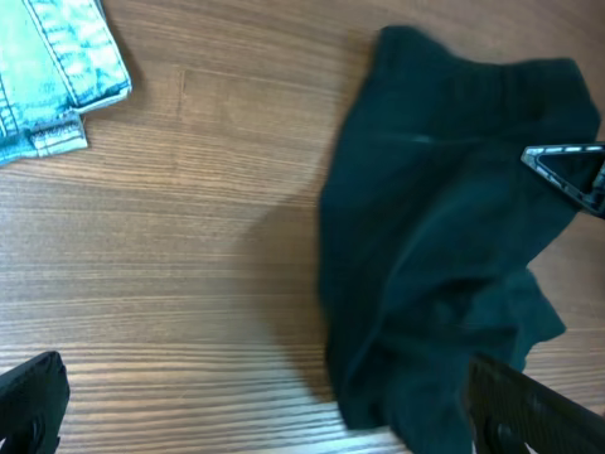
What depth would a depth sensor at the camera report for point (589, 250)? It's about 57.4 cm away.
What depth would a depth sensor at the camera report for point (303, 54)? It's about 36.9 cm away.
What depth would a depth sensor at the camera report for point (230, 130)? It's about 33.9 cm away.
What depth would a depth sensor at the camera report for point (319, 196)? It's about 38.0 cm away.
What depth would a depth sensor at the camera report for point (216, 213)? It's about 33.5 cm away.
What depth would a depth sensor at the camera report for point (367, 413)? It's about 39.2 cm away.
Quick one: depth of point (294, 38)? It's roughly 36.5 cm from the lens.
